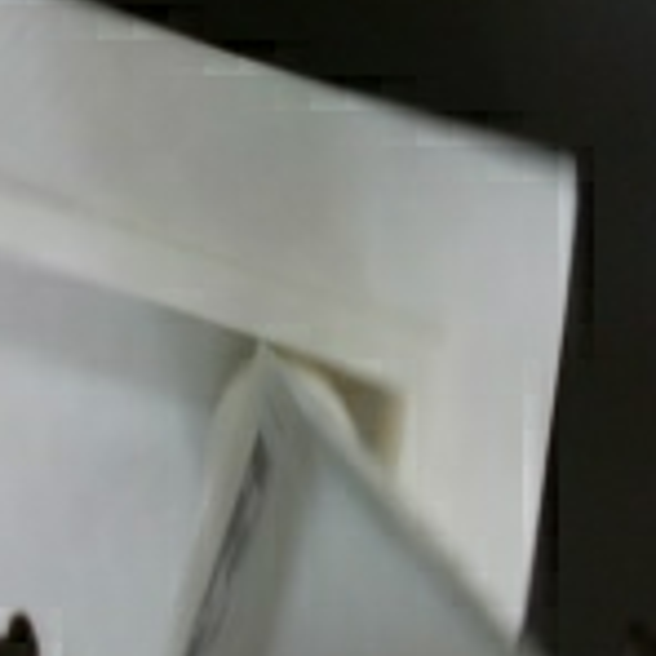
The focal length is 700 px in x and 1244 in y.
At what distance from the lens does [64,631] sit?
0.147m

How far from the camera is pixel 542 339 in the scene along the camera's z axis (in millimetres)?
128

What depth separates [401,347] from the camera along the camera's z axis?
12.5 cm

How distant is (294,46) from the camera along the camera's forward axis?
14.7 centimetres

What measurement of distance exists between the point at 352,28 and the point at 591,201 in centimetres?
5.6

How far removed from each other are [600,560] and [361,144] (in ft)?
0.272

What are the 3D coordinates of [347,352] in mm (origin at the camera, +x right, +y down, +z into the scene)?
(3, 2, 124)

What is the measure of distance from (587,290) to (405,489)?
0.057m

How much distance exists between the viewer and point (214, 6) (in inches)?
5.71

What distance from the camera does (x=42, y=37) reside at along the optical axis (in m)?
0.115

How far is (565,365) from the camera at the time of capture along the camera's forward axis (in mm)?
158

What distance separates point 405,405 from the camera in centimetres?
12.5

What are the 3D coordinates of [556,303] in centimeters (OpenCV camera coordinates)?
(4.0, -0.2, 12.8)

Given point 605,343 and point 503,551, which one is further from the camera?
point 605,343

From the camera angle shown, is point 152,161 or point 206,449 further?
point 206,449

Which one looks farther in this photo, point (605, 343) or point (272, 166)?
point (605, 343)

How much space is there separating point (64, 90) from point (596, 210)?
11.1 centimetres

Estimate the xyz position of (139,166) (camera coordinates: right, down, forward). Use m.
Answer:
(-0.032, -0.016, 0.118)

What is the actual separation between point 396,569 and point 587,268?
0.104 meters

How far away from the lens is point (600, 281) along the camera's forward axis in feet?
0.517

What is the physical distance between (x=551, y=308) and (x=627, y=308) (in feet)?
0.131
